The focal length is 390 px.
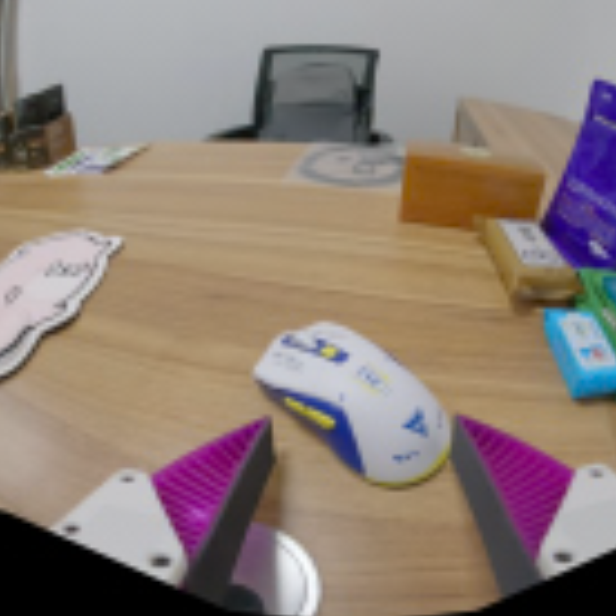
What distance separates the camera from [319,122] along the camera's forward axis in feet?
3.570

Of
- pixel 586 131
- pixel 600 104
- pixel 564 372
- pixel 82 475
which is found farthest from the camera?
pixel 586 131

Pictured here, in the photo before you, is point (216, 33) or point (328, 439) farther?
point (216, 33)

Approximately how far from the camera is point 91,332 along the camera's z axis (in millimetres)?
279

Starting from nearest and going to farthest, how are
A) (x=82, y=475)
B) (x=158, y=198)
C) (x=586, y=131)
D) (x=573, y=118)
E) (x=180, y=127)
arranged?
(x=82, y=475) → (x=586, y=131) → (x=158, y=198) → (x=573, y=118) → (x=180, y=127)

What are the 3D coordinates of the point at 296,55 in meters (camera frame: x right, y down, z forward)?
(-0.062, -0.873, 1.162)

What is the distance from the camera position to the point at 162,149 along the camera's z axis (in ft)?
2.137

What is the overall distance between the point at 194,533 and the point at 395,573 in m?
0.113

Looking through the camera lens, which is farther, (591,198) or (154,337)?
(591,198)

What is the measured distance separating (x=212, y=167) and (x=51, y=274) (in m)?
0.305

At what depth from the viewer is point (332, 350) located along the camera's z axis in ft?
0.702

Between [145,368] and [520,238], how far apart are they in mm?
321

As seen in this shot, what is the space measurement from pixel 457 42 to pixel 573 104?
54.8cm

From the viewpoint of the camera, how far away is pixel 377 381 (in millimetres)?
196

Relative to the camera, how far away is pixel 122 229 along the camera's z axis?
1.338 ft

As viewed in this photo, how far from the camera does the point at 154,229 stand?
403 millimetres

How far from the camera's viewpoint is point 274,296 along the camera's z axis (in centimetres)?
30.9

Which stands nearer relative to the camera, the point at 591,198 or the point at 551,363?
the point at 551,363

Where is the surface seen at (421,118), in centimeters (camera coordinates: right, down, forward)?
(48.0, -81.7, 149.6)

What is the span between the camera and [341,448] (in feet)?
0.627

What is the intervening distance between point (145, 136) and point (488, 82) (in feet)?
5.723

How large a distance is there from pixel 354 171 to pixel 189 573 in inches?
20.34

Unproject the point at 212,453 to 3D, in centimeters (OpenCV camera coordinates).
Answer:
(-3.6, 5.3, 13.2)
